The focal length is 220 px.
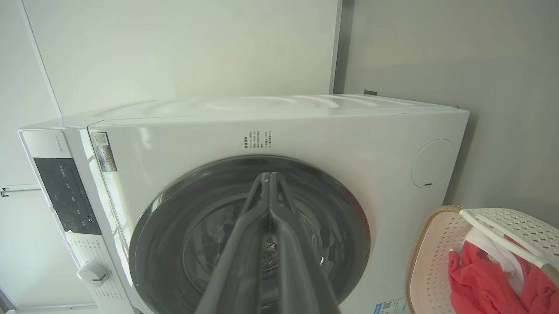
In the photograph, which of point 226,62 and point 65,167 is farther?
point 226,62

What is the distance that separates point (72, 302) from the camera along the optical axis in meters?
1.176

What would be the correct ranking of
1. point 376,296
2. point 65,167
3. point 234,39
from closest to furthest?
1. point 65,167
2. point 376,296
3. point 234,39

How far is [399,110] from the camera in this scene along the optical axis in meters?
0.446

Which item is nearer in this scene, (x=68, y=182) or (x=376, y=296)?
(x=68, y=182)

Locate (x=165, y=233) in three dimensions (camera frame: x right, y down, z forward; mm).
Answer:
(-221, 118, 415)

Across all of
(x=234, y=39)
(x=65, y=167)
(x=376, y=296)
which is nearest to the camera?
(x=65, y=167)

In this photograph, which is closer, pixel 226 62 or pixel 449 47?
pixel 449 47

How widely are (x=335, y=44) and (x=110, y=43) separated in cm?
89.3

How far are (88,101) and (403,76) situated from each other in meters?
1.175

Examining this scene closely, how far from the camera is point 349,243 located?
0.471 meters

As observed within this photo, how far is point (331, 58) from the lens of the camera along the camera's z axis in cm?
93.9

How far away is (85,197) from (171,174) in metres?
0.187

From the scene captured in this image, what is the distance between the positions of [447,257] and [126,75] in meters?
1.179

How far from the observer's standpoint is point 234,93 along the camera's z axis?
931mm

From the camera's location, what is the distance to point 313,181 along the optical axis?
41.8 centimetres

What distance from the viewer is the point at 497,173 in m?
0.408

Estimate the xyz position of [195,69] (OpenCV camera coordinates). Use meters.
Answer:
(-0.342, -0.422, 0.871)

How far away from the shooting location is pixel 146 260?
1.370 ft

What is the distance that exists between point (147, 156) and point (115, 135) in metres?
0.058

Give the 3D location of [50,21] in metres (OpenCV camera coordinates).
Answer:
(-0.829, -0.551, 0.718)

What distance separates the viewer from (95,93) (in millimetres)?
839

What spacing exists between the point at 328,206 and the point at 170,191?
30.4 centimetres
